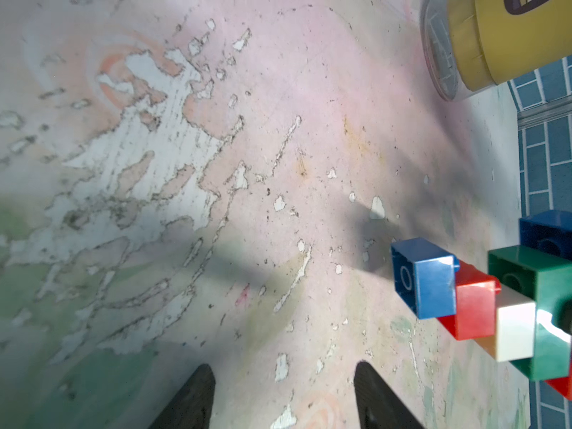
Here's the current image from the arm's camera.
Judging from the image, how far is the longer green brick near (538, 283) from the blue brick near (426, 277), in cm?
Looks like 5.5 cm.

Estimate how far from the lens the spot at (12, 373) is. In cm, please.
Looks like 6.3 cm.

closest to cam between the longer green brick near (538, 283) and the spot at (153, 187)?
It looks like the spot at (153, 187) is nearer.

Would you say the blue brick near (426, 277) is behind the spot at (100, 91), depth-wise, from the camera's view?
yes

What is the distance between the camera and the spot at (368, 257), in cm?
Approximately 17.0 cm.

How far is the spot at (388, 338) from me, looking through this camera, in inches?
About 6.9 in from the camera.

